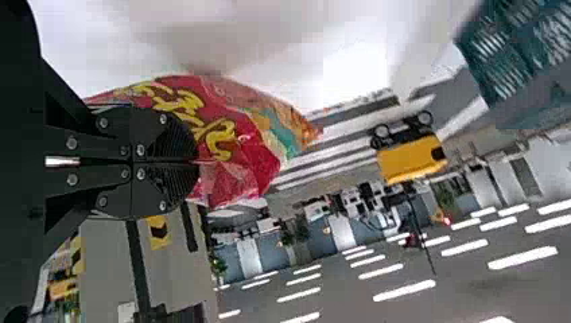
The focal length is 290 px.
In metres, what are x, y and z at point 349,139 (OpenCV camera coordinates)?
(0.781, -0.277, 3.856)

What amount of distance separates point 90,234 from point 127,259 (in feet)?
1.149

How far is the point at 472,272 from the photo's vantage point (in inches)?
221.03

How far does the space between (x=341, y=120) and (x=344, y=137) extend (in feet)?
2.356

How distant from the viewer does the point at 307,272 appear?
35.256 feet

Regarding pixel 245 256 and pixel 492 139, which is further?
pixel 245 256

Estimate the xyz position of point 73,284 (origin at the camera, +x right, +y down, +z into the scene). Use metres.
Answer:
(-5.979, 3.439, 7.999)

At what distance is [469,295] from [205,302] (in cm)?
422.7

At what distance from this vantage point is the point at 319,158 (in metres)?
4.431

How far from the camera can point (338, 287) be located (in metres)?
7.296

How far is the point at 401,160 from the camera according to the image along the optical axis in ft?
11.447

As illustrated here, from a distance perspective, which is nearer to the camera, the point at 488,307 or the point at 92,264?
the point at 92,264

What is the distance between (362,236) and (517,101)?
537.76 inches

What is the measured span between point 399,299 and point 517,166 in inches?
373.29

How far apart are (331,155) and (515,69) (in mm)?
4183

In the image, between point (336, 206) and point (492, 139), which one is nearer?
point (492, 139)

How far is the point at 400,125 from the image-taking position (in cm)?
393.5

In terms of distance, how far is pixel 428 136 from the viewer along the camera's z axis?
3.446 m

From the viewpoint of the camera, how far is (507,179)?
1198.0 cm

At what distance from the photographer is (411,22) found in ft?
1.242

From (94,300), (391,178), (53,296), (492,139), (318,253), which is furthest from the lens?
(318,253)

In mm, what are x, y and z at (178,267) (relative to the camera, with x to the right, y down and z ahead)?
(-865, 830, 2256)

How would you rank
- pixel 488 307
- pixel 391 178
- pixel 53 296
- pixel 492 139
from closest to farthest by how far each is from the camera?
pixel 391 178
pixel 488 307
pixel 492 139
pixel 53 296
